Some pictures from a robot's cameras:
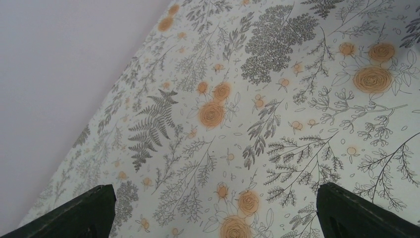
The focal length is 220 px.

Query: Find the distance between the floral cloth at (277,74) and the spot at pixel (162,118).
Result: about 20.9 centimeters
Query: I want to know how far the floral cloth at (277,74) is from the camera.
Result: about 32.3 centimeters
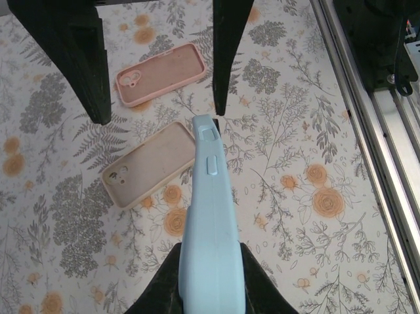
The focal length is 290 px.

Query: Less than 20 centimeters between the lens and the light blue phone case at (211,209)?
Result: yep
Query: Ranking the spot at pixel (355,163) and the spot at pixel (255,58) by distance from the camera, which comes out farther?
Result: the spot at pixel (255,58)
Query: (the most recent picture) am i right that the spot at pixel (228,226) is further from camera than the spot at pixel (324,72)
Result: nope
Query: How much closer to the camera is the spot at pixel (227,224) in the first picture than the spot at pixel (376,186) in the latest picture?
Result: 10.1 centimeters
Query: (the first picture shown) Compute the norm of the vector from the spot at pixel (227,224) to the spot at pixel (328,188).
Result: about 22.1 centimeters
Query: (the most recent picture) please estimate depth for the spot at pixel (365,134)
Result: about 40.4 centimeters
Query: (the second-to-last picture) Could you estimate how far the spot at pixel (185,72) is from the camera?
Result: about 40.3 centimeters
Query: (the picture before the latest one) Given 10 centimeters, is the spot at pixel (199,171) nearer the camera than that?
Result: nope
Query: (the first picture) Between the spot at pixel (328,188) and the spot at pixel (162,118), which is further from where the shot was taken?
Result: the spot at pixel (162,118)
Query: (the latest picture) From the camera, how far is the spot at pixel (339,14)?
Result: about 47.6 centimeters
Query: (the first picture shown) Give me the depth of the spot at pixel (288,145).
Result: about 28.0 centimeters
